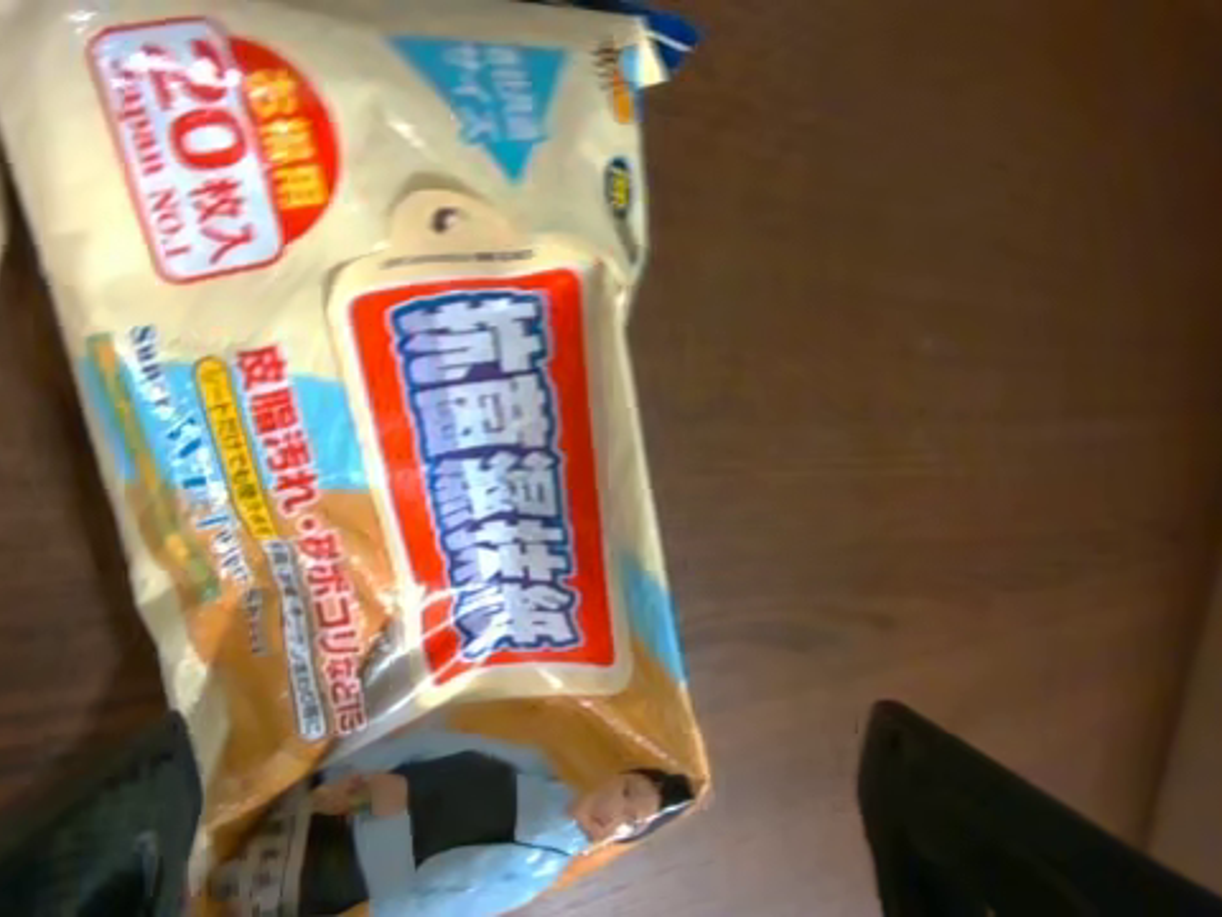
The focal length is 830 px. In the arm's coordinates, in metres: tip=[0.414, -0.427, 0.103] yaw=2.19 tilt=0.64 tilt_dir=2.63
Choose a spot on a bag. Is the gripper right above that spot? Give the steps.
Bag: pixel (332, 189)
Where the gripper would land: (306, 567)
Offset right in the picture ≈ 0.006 m
Offset up in the picture ≈ 0.068 m
Picture right, in the arm's axes = (cos(yaw), sin(yaw)) = (cos(2.19), sin(2.19)) = (-0.580, 0.814)
Picture up, in the arm's axes = (-sin(yaw), cos(yaw)) = (-0.814, -0.580)
Move = offset right × picture right + offset up × picture up = 0.006 × (-0.580, 0.814) + 0.068 × (-0.814, -0.580) = (-0.059, -0.035) m
New position = tip + move = (0.414, -0.427) + (-0.059, -0.035) = (0.355, -0.462) m
Length of the move = √((-0.059)² + (-0.035)²) = 0.069 m
Lined up (within 0.02 m)? 0.069 ≥ 0.02, so no
